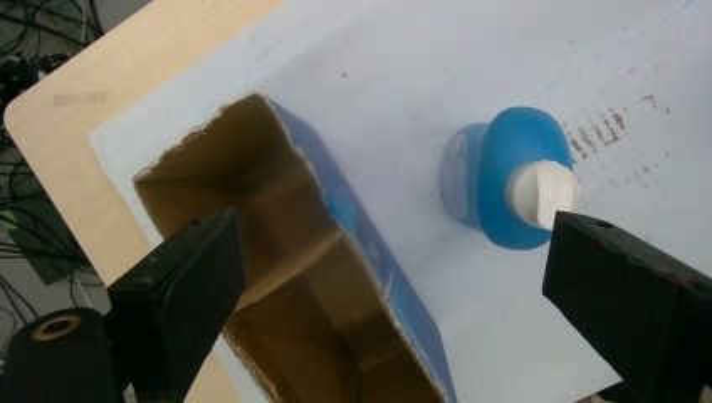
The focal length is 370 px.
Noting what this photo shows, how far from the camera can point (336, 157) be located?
0.37 m

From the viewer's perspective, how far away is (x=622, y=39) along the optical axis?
0.34 meters

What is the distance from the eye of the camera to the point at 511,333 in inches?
14.80

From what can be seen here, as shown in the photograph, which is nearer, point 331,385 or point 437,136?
point 331,385

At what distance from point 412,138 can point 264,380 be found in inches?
9.81

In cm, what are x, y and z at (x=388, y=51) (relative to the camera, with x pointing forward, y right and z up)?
(35.5, 3.1, 14.8)

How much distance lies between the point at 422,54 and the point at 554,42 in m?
0.12

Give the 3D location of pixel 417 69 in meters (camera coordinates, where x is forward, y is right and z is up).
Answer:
(0.355, 0.059, 0.129)

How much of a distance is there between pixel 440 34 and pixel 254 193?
239 millimetres

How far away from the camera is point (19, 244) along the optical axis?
1070 mm

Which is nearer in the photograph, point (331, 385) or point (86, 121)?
point (331, 385)

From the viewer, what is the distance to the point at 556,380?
14.93 inches

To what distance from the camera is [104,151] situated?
38.3cm

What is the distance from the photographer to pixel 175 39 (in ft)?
1.21

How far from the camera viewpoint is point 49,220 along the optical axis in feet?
3.46

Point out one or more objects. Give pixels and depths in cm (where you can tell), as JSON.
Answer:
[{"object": "bottle", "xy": [506, 178], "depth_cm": 18.8}, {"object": "box", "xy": [287, 277]}]

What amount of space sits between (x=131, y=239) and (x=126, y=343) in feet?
1.28
